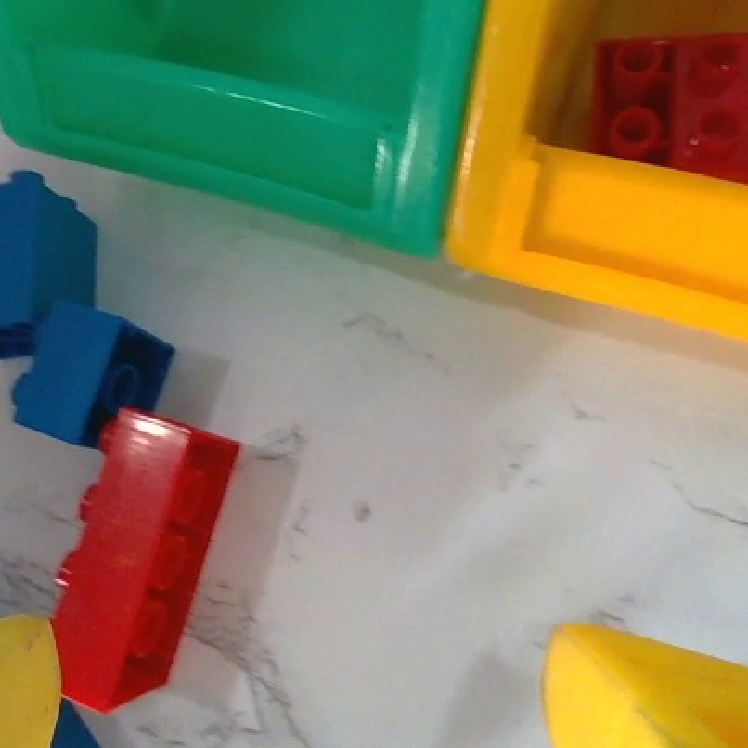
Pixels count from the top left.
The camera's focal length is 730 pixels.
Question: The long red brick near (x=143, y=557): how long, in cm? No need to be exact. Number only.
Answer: 6

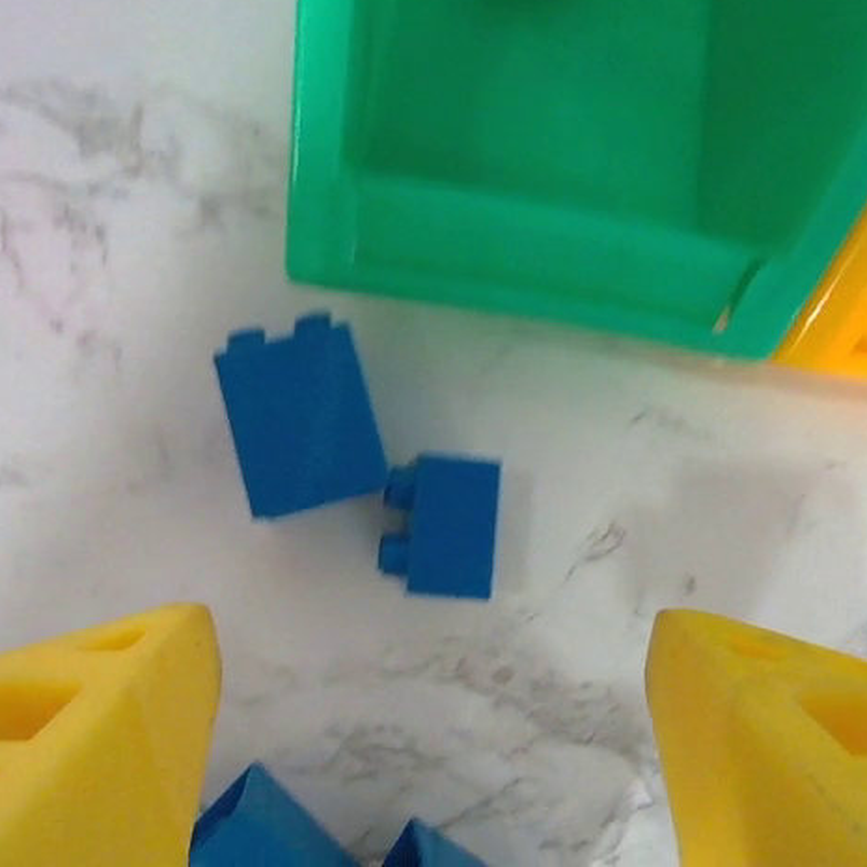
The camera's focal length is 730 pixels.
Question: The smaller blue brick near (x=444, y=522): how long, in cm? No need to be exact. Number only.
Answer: 3

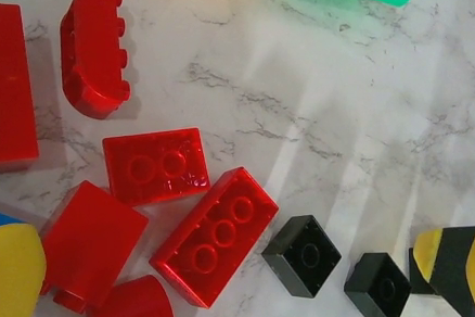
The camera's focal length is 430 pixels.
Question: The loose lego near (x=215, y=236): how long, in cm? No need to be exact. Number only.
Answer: 7

